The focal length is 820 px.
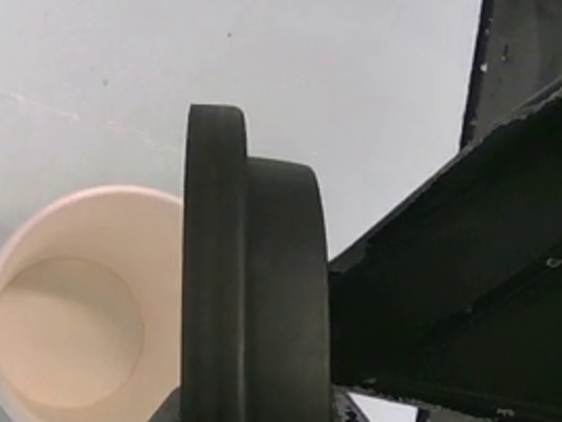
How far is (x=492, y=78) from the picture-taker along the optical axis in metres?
0.45

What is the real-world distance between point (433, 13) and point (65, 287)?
24.0 centimetres

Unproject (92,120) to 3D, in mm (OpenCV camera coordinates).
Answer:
(-79, -37, 348)

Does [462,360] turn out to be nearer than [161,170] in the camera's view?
Yes

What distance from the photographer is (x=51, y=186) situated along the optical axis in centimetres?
33.5

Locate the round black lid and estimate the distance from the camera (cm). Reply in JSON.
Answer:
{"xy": [255, 358], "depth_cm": 10.5}

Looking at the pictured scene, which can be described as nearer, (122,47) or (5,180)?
(5,180)

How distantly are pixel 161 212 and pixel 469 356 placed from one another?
141 millimetres

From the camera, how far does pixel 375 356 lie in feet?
0.52

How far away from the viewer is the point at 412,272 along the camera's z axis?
0.511ft

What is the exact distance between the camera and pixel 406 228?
6.18 inches

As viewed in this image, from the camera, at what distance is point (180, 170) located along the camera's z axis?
36.2cm

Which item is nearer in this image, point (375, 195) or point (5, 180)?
point (5, 180)

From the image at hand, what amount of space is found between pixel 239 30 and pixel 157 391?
0.17 meters

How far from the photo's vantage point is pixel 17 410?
23.6 centimetres

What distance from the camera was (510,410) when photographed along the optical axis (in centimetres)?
14.4

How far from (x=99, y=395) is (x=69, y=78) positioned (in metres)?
0.13

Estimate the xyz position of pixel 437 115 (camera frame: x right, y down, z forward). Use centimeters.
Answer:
(8.1, -4.8, 43.0)
